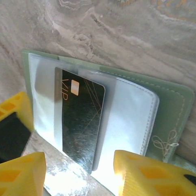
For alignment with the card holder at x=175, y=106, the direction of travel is right.
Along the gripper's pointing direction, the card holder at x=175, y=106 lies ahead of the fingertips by 0.3 in.
